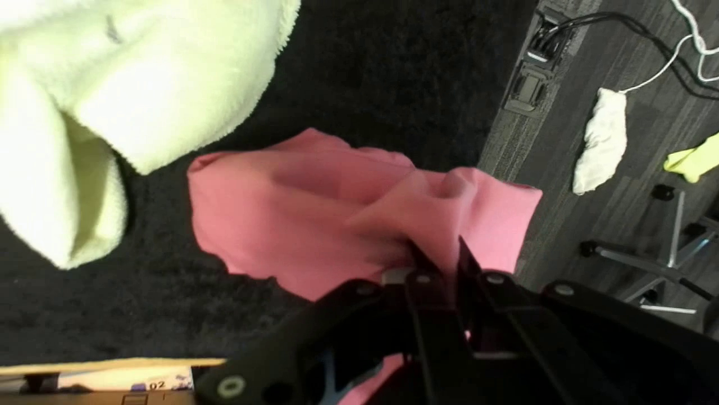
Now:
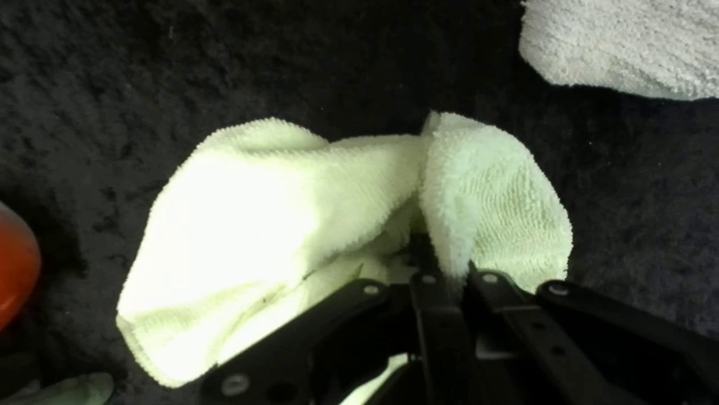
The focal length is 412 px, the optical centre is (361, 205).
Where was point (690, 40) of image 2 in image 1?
out of view
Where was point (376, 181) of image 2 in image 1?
out of view
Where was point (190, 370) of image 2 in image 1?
out of view
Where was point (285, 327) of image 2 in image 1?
on the gripper
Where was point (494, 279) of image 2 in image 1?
on the gripper
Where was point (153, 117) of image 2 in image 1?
out of view
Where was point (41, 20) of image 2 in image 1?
out of view
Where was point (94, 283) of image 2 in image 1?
out of view
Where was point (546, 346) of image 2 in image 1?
on the gripper
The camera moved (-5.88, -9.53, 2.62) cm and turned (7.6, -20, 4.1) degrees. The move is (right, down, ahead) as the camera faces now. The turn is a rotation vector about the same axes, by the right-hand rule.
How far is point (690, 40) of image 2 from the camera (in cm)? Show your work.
In image 1: out of view, so can't triangulate
Estimated depth ≈ 14.5 cm
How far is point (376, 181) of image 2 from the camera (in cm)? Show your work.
In image 1: out of view, so can't triangulate
Estimated depth ≈ 15.3 cm
